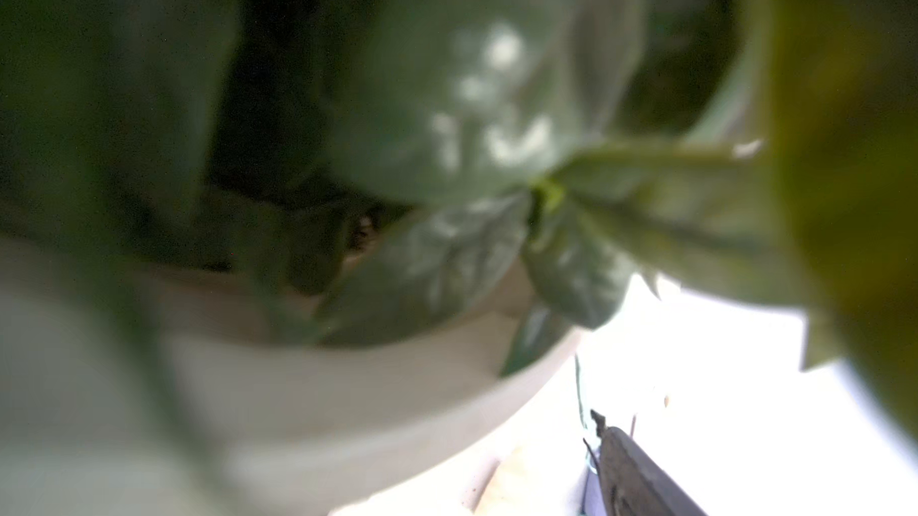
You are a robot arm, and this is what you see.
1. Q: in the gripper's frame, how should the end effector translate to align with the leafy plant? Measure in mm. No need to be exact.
right 8; up 83
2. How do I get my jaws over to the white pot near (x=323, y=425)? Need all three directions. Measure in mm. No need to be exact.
left 18; up 52; back 35
